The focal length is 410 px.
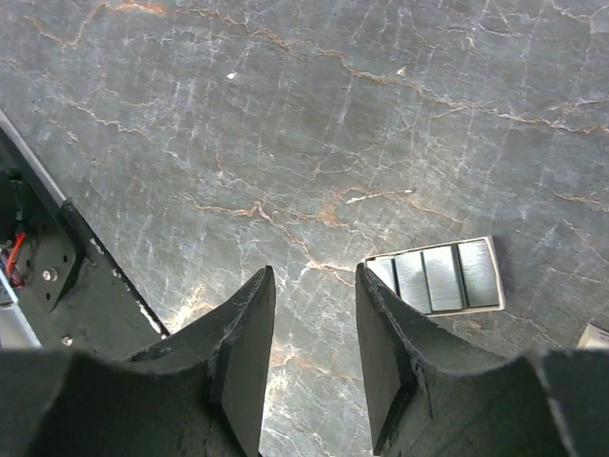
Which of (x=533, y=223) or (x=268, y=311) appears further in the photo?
(x=533, y=223)

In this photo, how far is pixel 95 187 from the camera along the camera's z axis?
0.318 meters

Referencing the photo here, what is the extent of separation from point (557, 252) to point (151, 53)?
10.69 inches

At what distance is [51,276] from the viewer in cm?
33.5

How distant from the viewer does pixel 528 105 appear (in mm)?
163

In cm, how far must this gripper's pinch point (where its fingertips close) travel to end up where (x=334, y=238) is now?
6.3

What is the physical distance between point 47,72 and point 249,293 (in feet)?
1.142

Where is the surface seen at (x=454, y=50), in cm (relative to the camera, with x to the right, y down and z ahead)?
(6.6, -7.8, 17.8)

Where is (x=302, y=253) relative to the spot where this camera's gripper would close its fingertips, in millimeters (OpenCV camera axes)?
(-5, -4, 71)

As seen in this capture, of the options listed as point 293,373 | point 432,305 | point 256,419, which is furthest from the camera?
point 293,373

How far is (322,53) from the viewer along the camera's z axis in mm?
213

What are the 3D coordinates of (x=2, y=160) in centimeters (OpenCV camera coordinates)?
(-27.2, -6.1, 37.7)

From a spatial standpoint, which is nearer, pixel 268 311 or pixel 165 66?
pixel 268 311

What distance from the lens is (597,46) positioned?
5.91 inches

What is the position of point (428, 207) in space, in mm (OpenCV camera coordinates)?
(56, -10, 184)

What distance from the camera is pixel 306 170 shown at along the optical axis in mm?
219

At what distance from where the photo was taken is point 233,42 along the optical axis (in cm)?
24.4

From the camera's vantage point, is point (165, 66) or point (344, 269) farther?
point (165, 66)

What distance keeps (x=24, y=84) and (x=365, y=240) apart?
0.357 meters

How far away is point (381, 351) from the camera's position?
0.089m

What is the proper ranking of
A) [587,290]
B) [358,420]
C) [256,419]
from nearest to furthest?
[256,419] → [587,290] → [358,420]

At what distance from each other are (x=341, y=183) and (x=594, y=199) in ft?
0.354

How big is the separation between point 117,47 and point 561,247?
0.311m

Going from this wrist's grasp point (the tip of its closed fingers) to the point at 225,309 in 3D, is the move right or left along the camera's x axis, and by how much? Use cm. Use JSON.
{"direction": "left", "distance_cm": 2.3}

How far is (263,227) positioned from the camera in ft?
0.768

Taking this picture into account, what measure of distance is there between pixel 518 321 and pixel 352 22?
0.159 metres

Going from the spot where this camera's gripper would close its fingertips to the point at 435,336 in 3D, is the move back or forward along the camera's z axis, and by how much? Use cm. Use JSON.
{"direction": "back", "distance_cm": 6.6}
